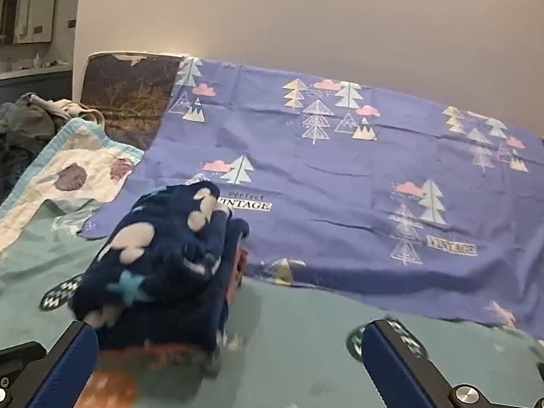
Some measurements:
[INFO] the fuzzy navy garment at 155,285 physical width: 17 centimeters.
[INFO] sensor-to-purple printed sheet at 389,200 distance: 87 centimeters.
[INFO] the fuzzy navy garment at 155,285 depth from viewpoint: 39 centimeters.
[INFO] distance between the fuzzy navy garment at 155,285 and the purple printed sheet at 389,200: 73 centimeters.
